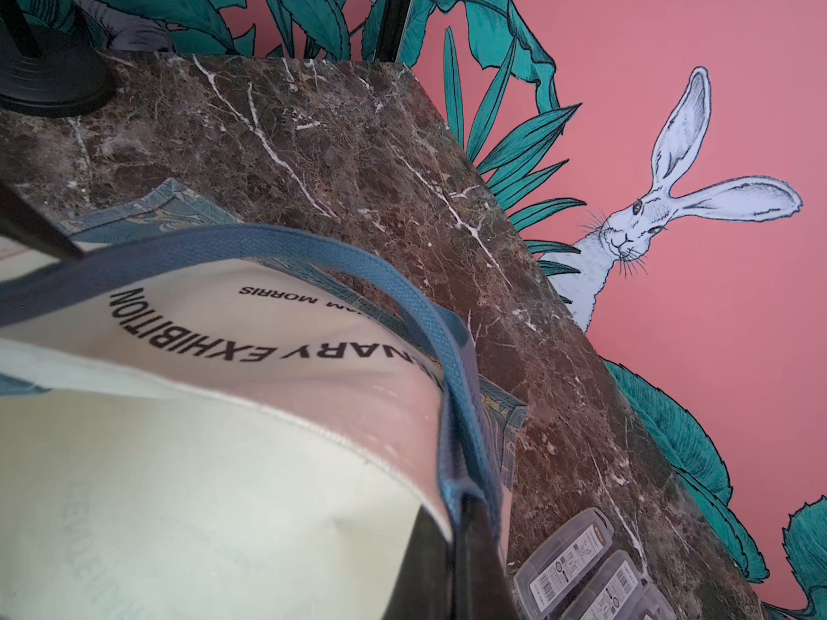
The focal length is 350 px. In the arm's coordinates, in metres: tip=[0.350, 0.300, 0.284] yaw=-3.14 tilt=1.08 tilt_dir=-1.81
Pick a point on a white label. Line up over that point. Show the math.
White label: pixel (583, 549)
Where the gripper would land: (323, 540)
Error right in the picture ≈ 0.274 m
Error up in the picture ≈ -0.004 m
Picture right, in the arm's axes = (cos(yaw), sin(yaw)) = (cos(-3.14), sin(-3.14)) = (-1.000, -0.002)
Picture up, in the arm's axes = (-sin(yaw), cos(yaw)) = (0.002, -1.000)
Move = error right × picture right + error up × picture up = 0.274 × (-1.000, -0.002) + (-0.004) × (0.002, -1.000) = (-0.274, 0.003) m
Goal = tip + move = (0.350, 0.300) + (-0.274, 0.003) = (0.076, 0.303) m
Distance to move = √((-0.274)² + 0.003²) = 0.274 m
Lined up before moving (within 0.02 m)? 0.274 ≥ 0.02, so no
